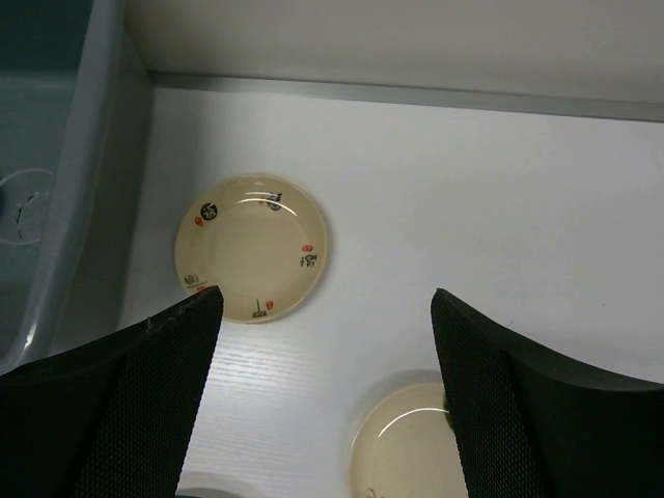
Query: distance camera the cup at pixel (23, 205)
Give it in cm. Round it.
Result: 42
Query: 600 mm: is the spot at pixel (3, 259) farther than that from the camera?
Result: No
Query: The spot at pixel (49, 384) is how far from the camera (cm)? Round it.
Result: 6
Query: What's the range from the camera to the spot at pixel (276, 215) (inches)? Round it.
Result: 17
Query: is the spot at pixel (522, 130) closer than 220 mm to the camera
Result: No
